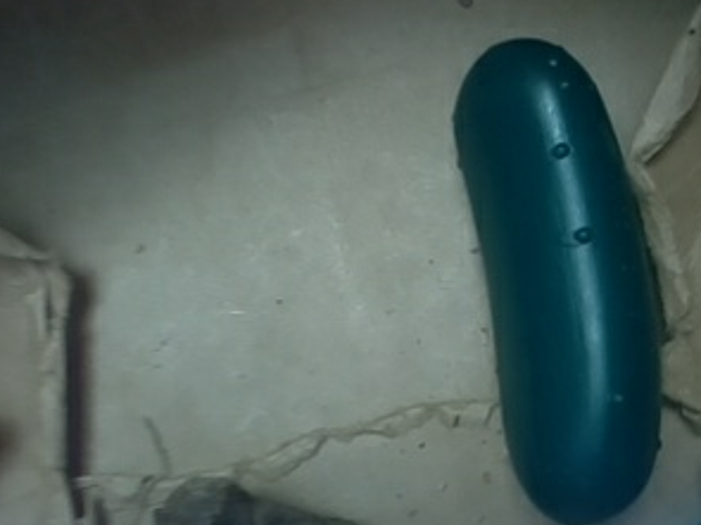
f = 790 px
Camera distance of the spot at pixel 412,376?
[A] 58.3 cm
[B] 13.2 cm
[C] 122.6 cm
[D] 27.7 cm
B
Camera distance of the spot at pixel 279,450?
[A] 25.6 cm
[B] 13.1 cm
B
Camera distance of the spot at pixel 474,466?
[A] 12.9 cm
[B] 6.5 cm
A
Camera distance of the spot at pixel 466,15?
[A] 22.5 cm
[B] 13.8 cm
B
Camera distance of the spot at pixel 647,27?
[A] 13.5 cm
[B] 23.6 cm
A
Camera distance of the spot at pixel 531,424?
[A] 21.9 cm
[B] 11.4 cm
B
